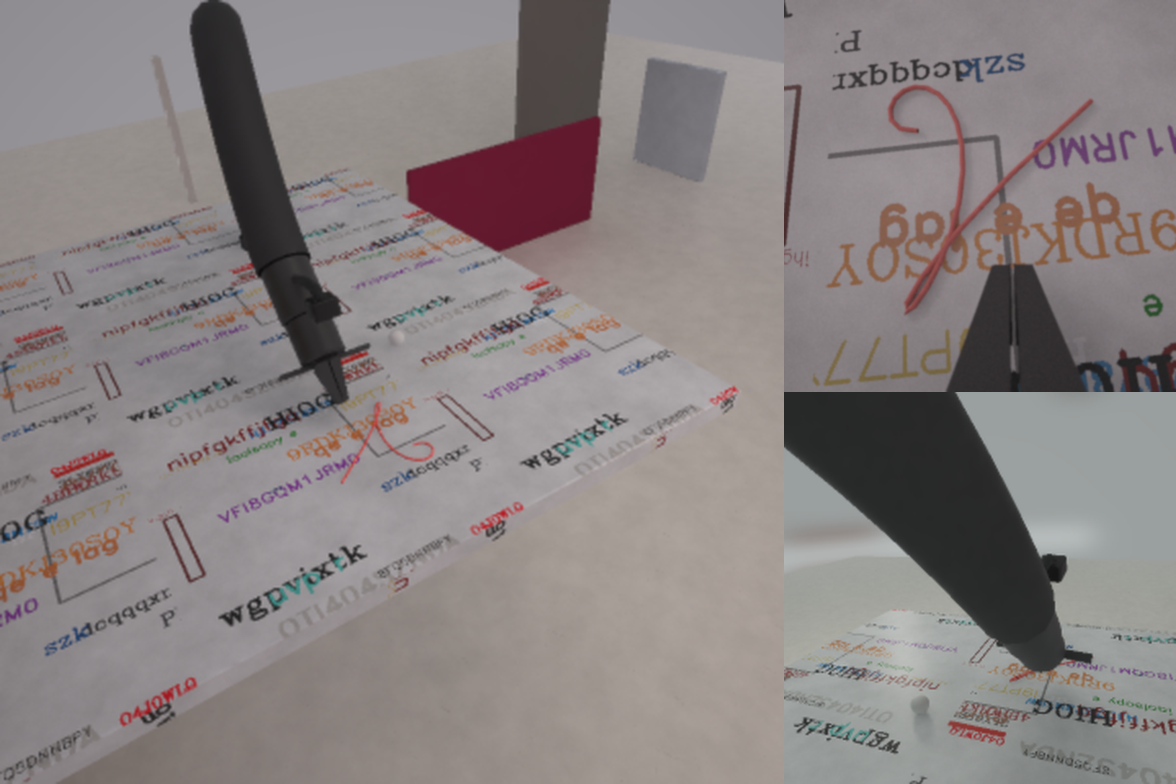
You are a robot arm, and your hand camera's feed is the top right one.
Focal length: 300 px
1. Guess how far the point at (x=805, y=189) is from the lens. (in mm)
The depth of the point at (x=805, y=189) is 187 millimeters.
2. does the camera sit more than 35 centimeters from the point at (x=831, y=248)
no
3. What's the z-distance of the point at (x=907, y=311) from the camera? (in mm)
From the viewpoint of this photo, the point at (x=907, y=311) is 156 millimeters away.
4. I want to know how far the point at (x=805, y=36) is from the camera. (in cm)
The point at (x=805, y=36) is at a depth of 22 centimeters.
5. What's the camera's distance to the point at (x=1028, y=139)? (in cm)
The depth of the point at (x=1028, y=139) is 17 centimeters.
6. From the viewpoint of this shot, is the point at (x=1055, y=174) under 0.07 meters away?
no
